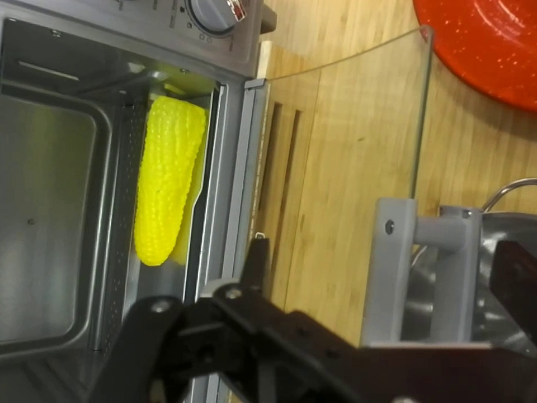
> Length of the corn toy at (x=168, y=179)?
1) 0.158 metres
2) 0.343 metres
1) 0.158 metres
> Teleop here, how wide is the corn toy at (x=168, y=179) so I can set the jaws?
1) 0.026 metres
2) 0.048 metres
2) 0.048 metres
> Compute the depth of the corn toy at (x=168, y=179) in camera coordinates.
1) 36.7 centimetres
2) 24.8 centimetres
1) 36.7 centimetres
